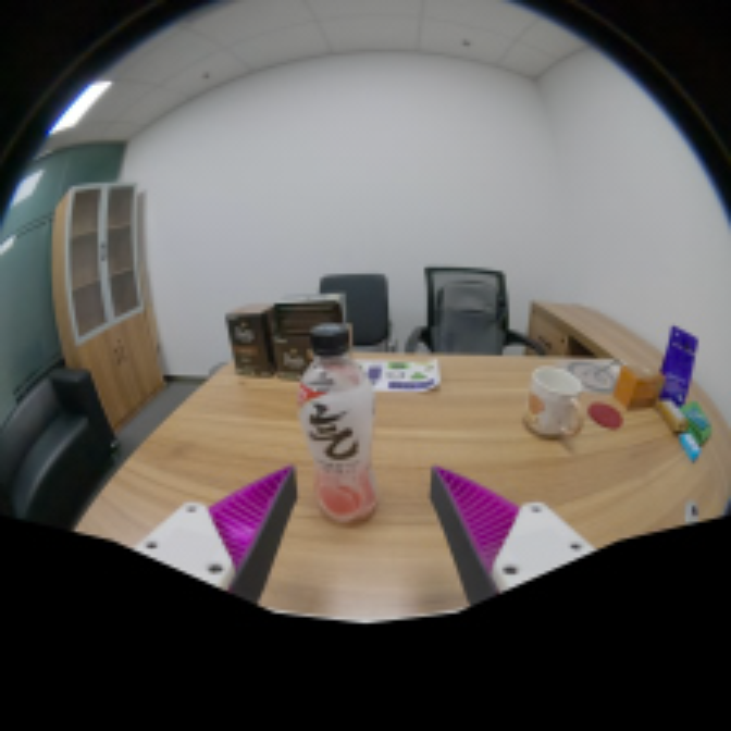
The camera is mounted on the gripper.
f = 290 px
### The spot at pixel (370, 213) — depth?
1.519 metres

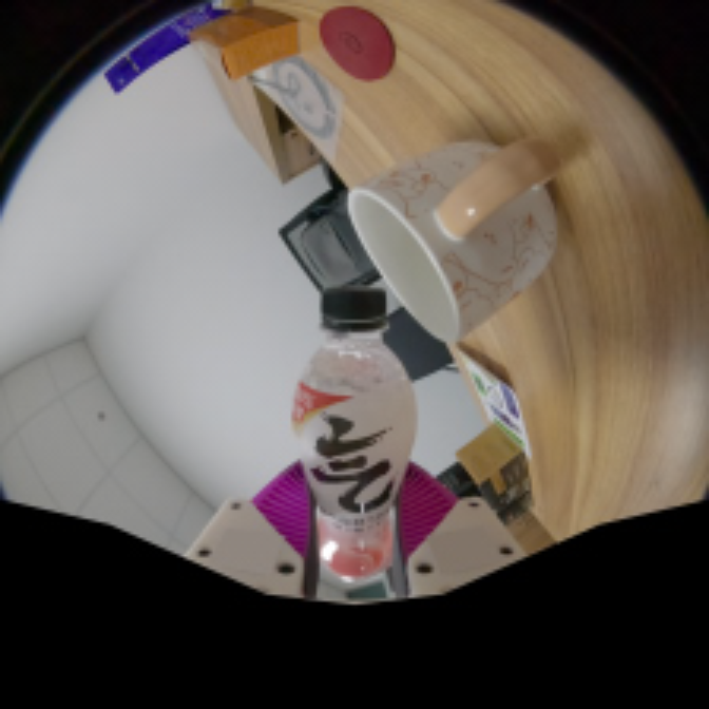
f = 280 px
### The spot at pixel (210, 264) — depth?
1.354 metres

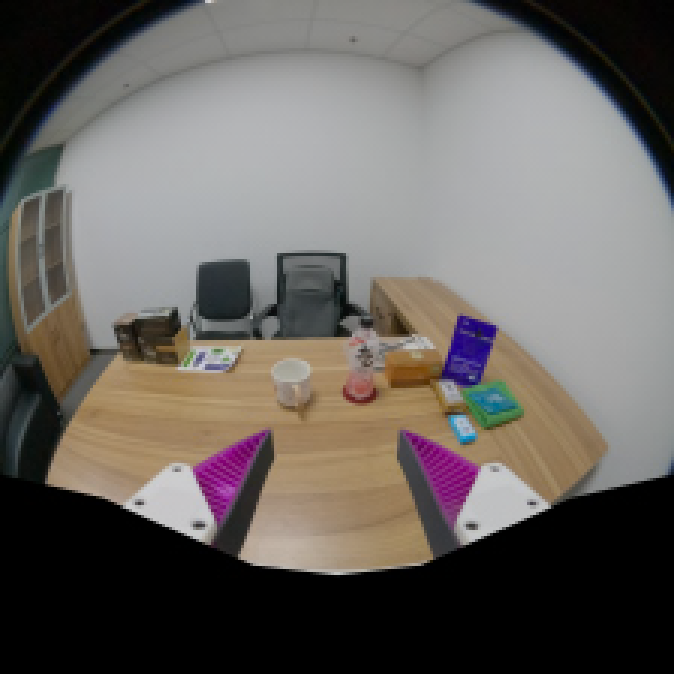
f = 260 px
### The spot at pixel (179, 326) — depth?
0.708 metres

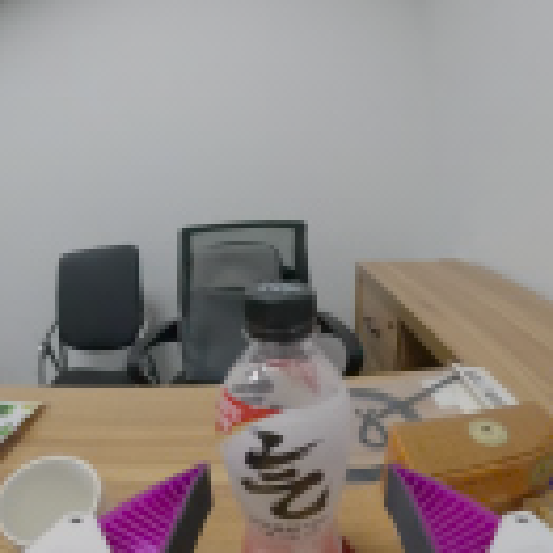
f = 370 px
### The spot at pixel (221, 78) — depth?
1.378 metres

